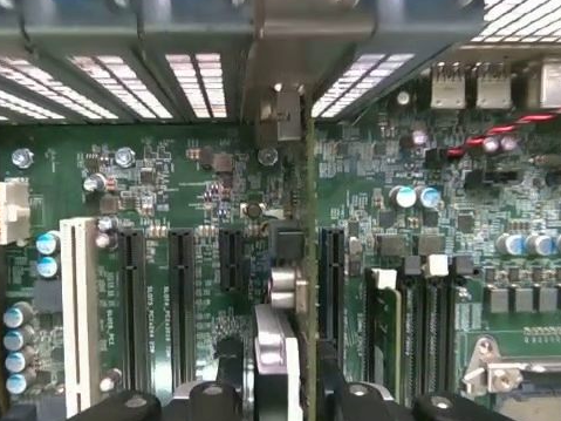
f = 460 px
Determine whether the spot at pixel (406,121) is located at a distance greater than 30 centimeters from the camera. Write 1 for yes and 0 for no.
Answer:
0
Let me know whether the spot at pixel (130,148) is farther from the camera than 10 centimeters. Write 1 for yes and 0 for no.
Answer:
1
Can you tell how far the spot at pixel (511,355) is from the camera?
Answer:
20.4 centimeters
